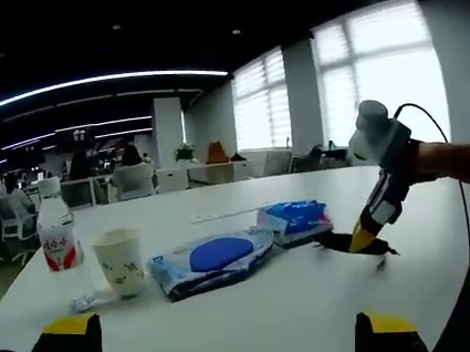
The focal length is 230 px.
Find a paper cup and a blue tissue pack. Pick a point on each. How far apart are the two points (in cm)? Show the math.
Paper cup: pixel (116, 247), depth ≈ 26.4 cm
Blue tissue pack: pixel (209, 264), depth ≈ 33.8 cm
Gap in the image plane ≈ 11.5 cm
Depth gap = 33.8 − 26.4 = 7.4 cm
Straight-line distance = √(gap in the image plane² + depth gap²) = √(11.5² + 7.4²) = 13.7 cm
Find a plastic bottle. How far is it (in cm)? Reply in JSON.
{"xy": [62, 247], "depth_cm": 22.7}
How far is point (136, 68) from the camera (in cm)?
373.5
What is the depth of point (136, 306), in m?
0.27
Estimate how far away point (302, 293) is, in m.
0.27
